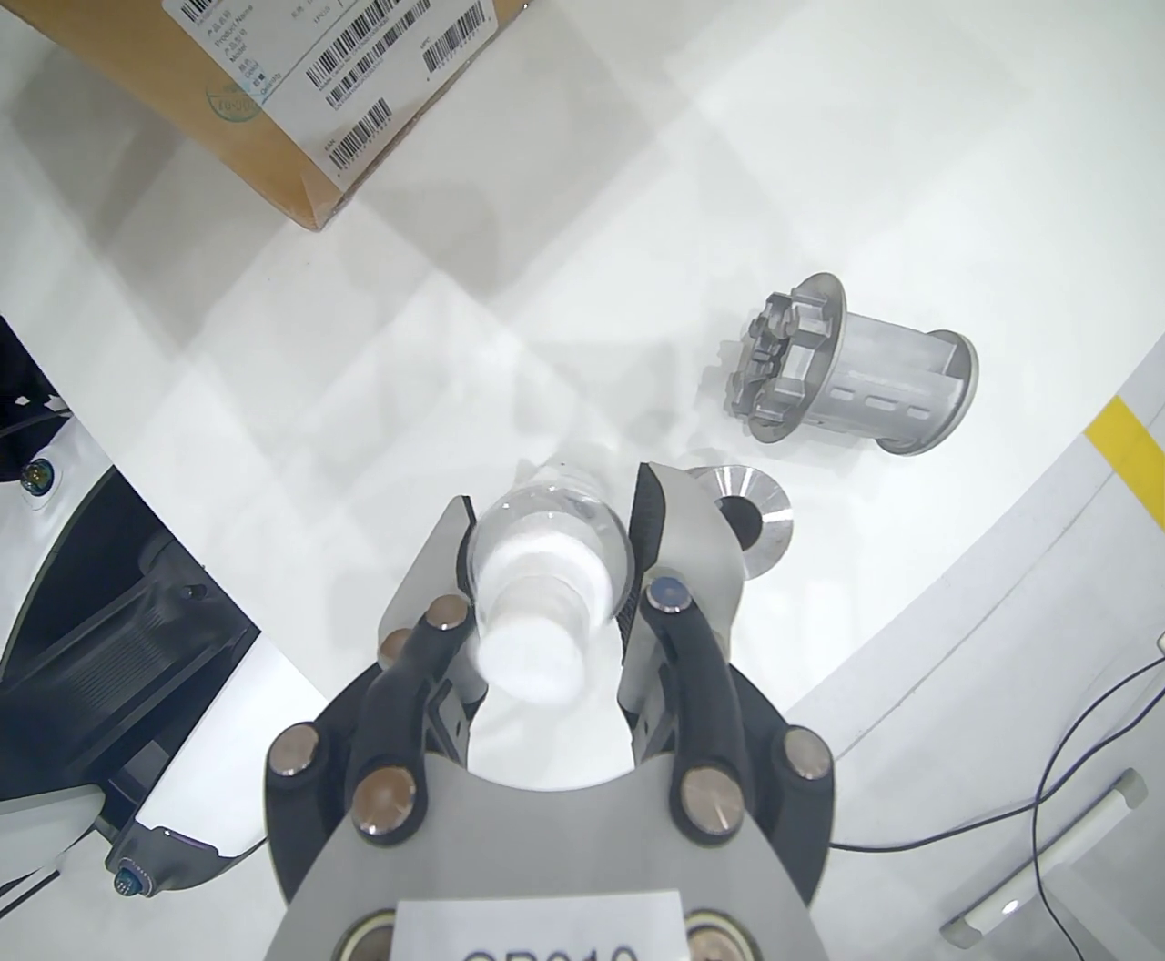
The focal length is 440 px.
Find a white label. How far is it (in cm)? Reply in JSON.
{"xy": [608, 925], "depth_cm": 4.8}
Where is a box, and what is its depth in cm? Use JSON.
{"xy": [297, 95], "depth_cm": 14.3}
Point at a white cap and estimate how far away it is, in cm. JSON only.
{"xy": [535, 632], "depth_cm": 7.2}
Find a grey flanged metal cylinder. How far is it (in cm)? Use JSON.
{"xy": [823, 365], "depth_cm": 13.0}
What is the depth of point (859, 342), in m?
0.132
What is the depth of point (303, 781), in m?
0.067
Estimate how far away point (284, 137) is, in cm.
15.2
